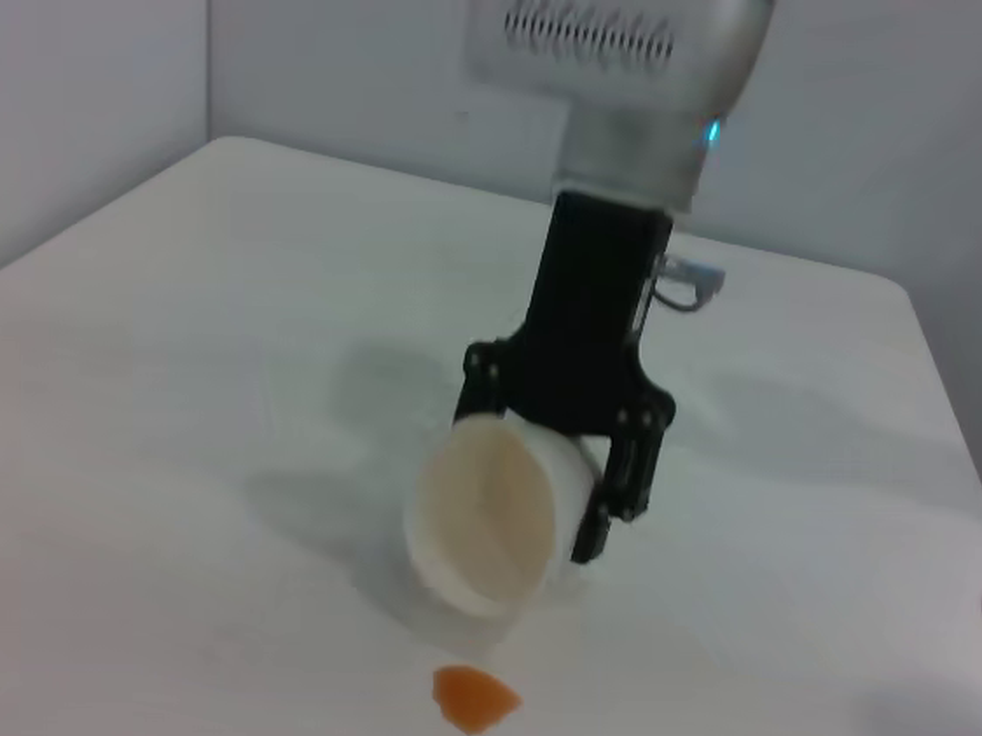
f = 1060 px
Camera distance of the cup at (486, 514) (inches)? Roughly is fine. roughly 17 in
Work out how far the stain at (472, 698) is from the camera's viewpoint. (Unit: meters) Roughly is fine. roughly 0.41 m
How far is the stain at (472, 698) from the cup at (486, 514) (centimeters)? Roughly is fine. roughly 7 cm
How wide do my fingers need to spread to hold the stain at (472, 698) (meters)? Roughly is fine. roughly 0.03 m
